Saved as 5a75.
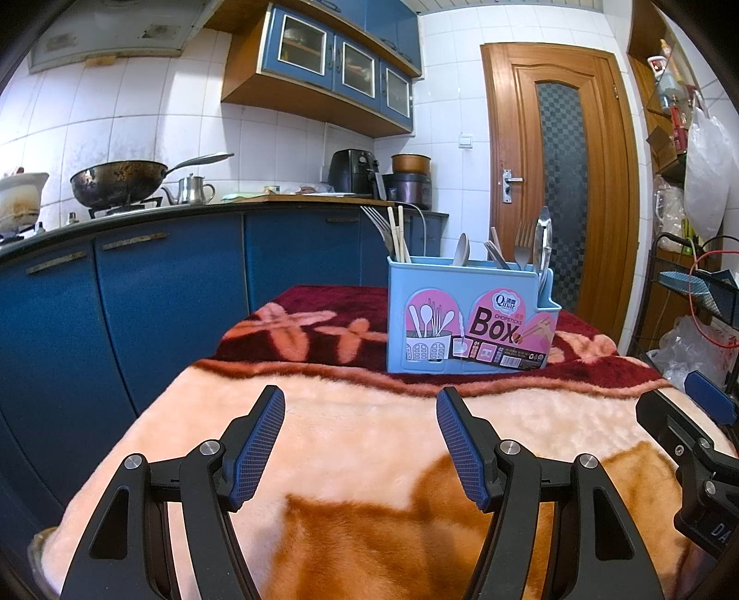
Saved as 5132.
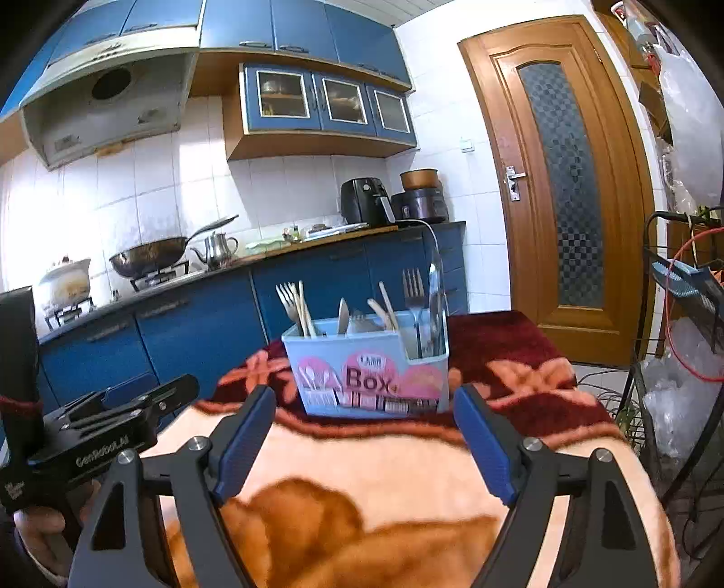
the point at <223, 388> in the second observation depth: 43.8 centimetres
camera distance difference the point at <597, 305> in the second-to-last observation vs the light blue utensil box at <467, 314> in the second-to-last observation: 87.2 centimetres
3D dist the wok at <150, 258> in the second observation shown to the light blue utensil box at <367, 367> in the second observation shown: 82.7 centimetres
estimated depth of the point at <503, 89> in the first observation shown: 102.7 centimetres
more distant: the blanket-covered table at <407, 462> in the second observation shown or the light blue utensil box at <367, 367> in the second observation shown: the light blue utensil box
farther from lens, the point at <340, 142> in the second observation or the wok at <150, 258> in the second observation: the point at <340, 142> in the second observation
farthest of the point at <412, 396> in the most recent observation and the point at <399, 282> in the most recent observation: the point at <399, 282> in the most recent observation
